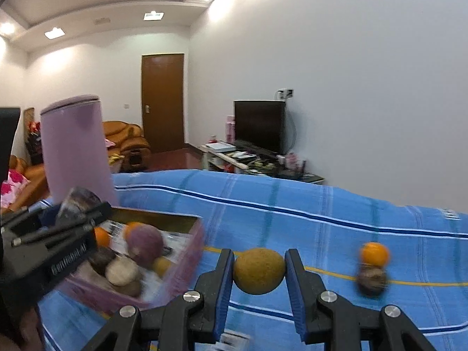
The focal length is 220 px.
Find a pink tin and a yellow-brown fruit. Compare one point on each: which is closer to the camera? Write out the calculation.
Pink tin: at (181, 267), depth ≈ 20.5 cm
Yellow-brown fruit: at (259, 270), depth ≈ 10.6 cm
Comparison: 10.6 < 20.5
Answer: yellow-brown fruit
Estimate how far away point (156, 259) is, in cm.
22.8
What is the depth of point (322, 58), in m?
1.290
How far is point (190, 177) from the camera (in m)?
0.374
